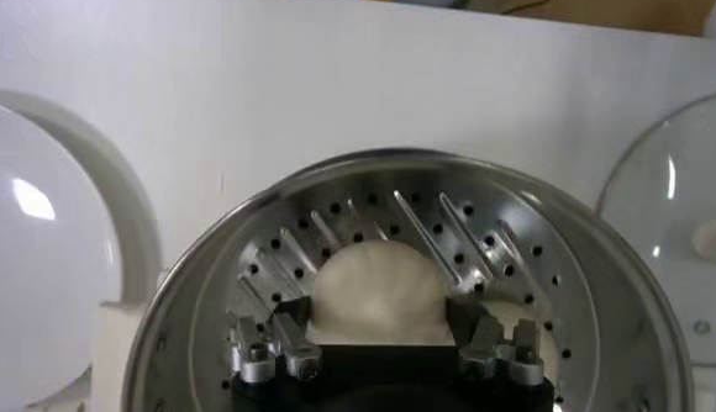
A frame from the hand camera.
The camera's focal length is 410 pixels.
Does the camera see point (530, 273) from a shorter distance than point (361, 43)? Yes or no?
Yes.
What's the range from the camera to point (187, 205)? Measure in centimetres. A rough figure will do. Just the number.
41
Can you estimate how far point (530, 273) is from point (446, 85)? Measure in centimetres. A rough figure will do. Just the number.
21
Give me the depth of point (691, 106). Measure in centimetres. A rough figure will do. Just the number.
40
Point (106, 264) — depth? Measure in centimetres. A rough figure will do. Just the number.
40
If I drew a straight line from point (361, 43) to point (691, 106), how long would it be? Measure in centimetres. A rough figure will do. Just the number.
33
